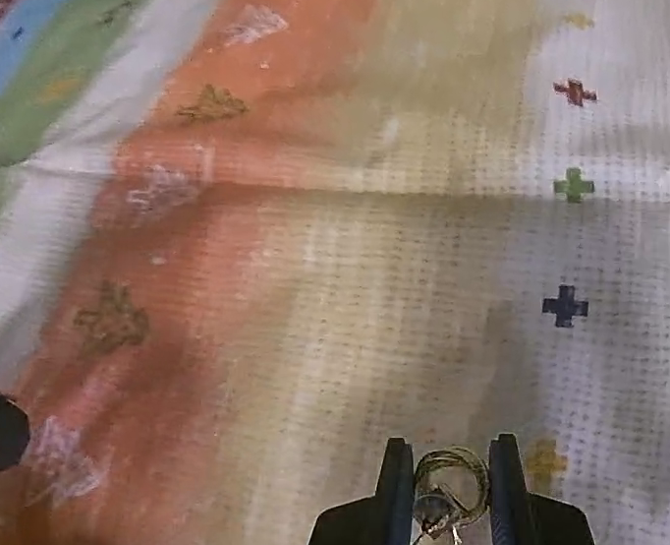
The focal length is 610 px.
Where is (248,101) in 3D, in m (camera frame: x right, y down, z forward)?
(-0.047, -0.088, 0.306)

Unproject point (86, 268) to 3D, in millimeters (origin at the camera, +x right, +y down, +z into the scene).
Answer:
(-120, -4, 275)

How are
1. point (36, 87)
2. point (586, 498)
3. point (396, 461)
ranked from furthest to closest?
point (36, 87) > point (586, 498) > point (396, 461)

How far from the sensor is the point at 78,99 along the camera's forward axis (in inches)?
14.04

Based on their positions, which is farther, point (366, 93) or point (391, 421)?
point (366, 93)

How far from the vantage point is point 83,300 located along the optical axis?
0.264 metres

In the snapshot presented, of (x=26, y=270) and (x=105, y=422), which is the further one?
(x=26, y=270)

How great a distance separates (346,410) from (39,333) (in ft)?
0.514

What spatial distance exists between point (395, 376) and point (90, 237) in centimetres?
17.1

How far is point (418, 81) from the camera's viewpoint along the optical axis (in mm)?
279

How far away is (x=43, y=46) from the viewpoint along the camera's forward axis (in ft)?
1.383

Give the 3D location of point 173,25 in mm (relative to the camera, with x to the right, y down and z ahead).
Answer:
(-113, -163, 371)

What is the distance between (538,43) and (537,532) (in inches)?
9.97

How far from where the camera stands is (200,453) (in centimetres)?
21.3

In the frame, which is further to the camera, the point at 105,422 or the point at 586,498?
the point at 105,422

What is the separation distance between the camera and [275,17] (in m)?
0.343

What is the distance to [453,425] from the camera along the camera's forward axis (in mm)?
191

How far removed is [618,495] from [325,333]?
11.8 cm

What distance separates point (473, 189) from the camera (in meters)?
0.236

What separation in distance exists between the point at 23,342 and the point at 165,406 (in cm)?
9.3

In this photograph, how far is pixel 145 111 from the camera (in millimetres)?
327

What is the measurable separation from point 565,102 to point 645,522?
0.179m

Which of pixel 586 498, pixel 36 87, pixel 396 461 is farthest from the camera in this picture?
pixel 36 87
